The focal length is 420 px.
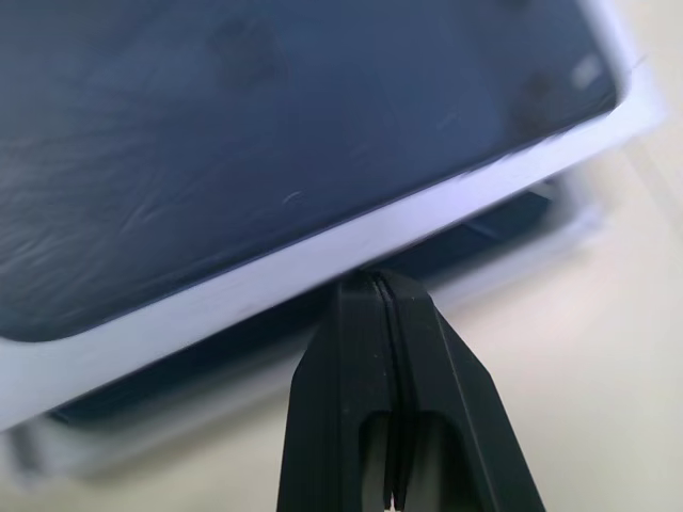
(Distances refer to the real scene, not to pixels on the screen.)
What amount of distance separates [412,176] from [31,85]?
0.270ft

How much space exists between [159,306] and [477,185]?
7.6 cm

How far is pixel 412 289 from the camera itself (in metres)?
0.079

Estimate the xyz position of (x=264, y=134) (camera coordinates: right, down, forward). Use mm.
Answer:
(-15, -26, 91)

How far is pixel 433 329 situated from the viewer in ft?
0.232

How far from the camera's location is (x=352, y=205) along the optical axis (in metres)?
0.092

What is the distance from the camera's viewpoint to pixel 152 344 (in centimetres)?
8.1

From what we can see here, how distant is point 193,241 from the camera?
0.084 metres

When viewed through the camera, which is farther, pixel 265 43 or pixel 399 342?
pixel 265 43

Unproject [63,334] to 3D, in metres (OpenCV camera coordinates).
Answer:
(-0.051, 0.015, 0.079)

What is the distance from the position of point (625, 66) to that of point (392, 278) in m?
0.102

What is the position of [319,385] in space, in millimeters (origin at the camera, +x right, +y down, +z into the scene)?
(-2, 20, 63)

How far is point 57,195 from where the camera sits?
0.268 ft

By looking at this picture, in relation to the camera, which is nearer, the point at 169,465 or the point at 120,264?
the point at 120,264

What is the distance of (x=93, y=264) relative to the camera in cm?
8.1

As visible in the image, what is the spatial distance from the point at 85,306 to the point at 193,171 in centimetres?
3.4

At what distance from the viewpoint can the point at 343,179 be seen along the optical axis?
92mm

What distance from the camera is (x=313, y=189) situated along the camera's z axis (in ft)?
0.298

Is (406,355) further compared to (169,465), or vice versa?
(169,465)

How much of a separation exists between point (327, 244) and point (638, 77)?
10.9cm
